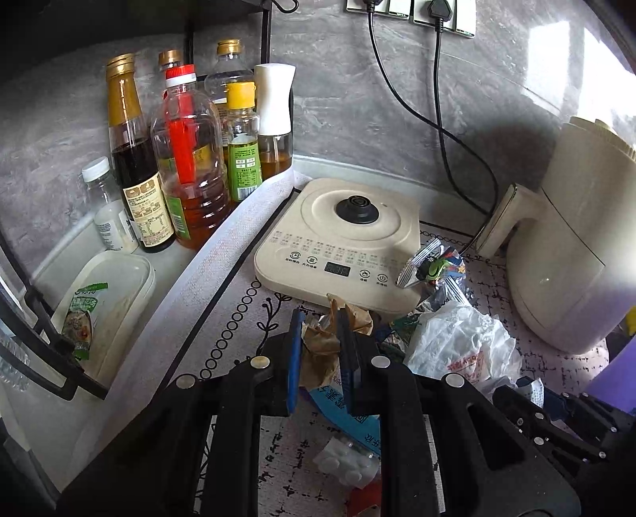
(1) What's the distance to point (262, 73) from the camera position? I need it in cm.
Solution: About 23.9cm
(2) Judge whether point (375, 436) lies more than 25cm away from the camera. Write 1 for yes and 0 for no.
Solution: 0
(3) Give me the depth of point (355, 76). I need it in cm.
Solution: About 27.7cm
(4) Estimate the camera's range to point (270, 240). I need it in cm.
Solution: About 26.2cm
